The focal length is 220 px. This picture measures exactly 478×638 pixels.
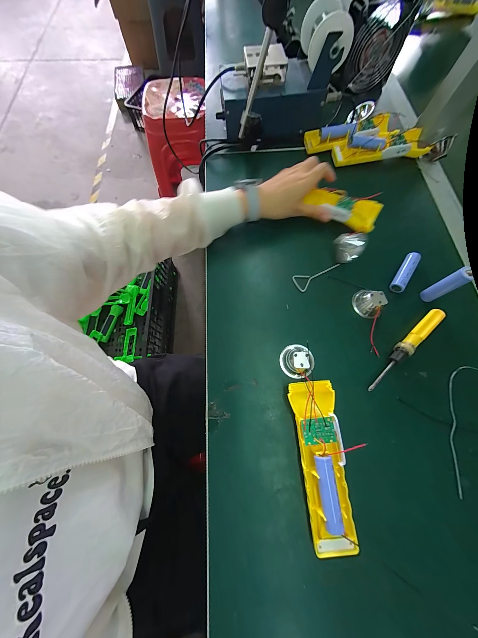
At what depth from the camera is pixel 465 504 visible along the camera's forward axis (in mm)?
233

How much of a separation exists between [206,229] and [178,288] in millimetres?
888

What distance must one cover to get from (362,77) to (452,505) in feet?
2.45

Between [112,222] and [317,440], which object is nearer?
[317,440]

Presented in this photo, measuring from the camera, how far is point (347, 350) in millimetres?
289

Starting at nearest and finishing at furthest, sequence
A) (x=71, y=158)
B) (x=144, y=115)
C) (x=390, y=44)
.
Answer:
(x=390, y=44), (x=144, y=115), (x=71, y=158)

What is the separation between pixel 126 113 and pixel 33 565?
7.544 ft

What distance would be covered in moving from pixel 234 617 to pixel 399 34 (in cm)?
91.3

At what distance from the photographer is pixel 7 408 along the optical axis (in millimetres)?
145

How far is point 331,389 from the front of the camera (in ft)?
0.82

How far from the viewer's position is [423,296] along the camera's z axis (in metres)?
0.31

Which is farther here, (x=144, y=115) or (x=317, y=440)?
(x=144, y=115)

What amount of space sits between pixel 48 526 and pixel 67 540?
0.084 feet

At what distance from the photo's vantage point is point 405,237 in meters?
0.37

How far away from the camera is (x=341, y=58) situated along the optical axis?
1.117 feet

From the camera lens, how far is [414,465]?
0.806ft

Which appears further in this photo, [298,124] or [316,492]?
[298,124]

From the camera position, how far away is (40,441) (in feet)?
0.56

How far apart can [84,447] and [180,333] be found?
878 mm

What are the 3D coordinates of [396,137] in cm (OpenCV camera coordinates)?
(28.5, -33.0, 39.1)

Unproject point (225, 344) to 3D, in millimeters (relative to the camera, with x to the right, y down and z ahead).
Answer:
(-18, 35, 298)

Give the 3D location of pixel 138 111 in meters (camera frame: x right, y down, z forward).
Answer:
(-0.705, -1.452, 1.511)

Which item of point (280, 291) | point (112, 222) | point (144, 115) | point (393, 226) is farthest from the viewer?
point (144, 115)
